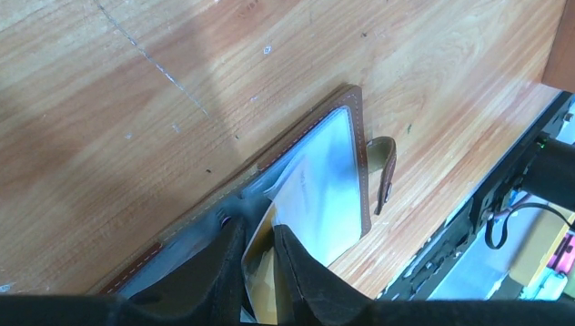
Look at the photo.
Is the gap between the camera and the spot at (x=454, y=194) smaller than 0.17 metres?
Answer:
Nope
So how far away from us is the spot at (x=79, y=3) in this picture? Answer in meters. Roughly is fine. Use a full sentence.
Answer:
Seen from the camera, the spot at (x=79, y=3) lies at a depth of 0.09 metres.
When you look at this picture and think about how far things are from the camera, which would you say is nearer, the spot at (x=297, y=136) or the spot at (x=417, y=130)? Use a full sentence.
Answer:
Comparing how far the spot at (x=297, y=136) and the spot at (x=417, y=130) are from the camera, the nearer is the spot at (x=297, y=136).
